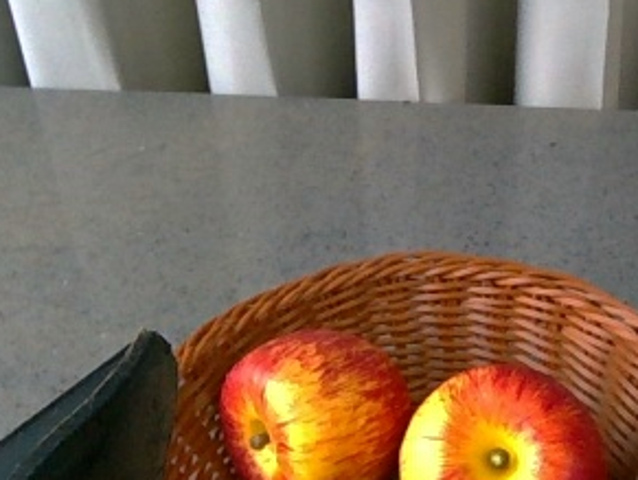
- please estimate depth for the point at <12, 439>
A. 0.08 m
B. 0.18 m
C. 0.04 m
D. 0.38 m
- A. 0.08 m
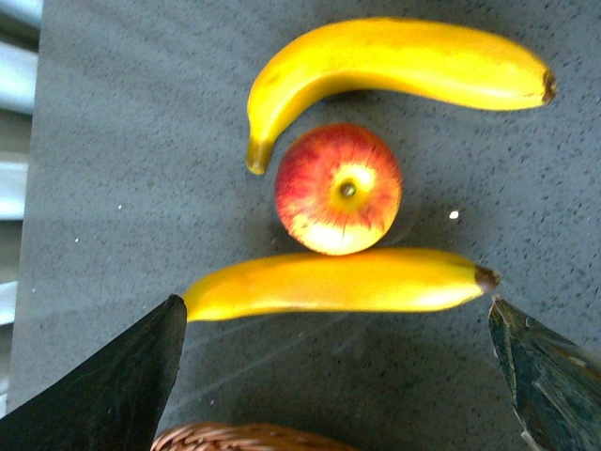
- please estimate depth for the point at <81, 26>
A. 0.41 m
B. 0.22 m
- A. 0.41 m
